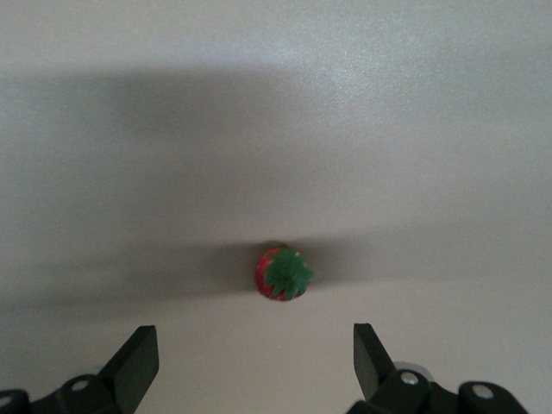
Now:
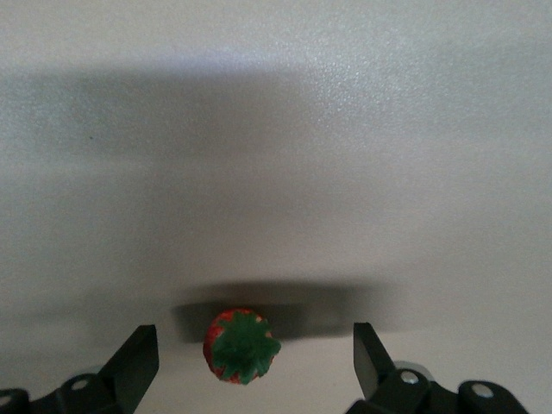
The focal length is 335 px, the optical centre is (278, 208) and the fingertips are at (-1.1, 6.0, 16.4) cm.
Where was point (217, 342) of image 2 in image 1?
[268, 268]
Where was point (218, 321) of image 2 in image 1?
[266, 255]
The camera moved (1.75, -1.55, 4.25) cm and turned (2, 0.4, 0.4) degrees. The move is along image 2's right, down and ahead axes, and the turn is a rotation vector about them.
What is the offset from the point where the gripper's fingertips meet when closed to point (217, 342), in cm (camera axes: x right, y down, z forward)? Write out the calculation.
Same point in image 1: (268, 268)
Lens distortion: small
Without the rotation = (268, 268) rotated by (-2, -0.4, -0.4) degrees = (266, 280)
Shift in y = 280 - 342 = -62 px
Pixels from centre = 280 - 208 = 72 px
Depth = (focal length * move down - pixels from centre * move ahead) / shift = (335 * (-1.55) - 72 * 4.25) / (-62) = (-519.25 - 306) / (-62) = -825.25 / (-62) = 13.3 cm
Right of the camera = (x - centre x) * depth / focal length = (217 - 278) * 13.3 / 335 = -2.4 cm
Down from the camera = (y - centre y) * depth / focal length = (342 - 208) * 13.3 / 335 = 5.3 cm
From the fingertips = (right, down, depth) - fingertips = (-2.4, 5.3, 13.3) - (-1.1, 6.0, 16.4) = (-1.3, -0.7, -3.1) cm
Between the fingers? maybe
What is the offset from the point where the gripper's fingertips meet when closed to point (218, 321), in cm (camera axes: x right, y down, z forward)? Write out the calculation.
Same point in image 1: (266, 255)
Lens distortion: small
Without the rotation = (266, 255) rotated by (-2, -0.4, -0.4) degrees = (264, 267)
Shift in y = 267 - 321 = -54 px
Pixels from centre = 267 - 208 = 59 px
Depth = (focal length * move down - pixels from centre * move ahead) / shift = (335 * (-1.55) - 59 * 4.25) / (-54) = (-519.25 - 250.75) / (-54) = -770 / (-54) = 14.3 cm
Right of the camera = (x - centre x) * depth / focal length = (218 - 278) * 14.3 / 335 = -2.6 cm
Down from the camera = (y - centre y) * depth / focal length = (321 - 208) * 14.3 / 335 = 4.8 cm
From the fingertips = (right, down, depth) - fingertips = (-2.6, 4.8, 14.3) - (-1.1, 6.0, 16.4) = (-1.5, -1.2, -2.1) cm
Between the fingers? maybe
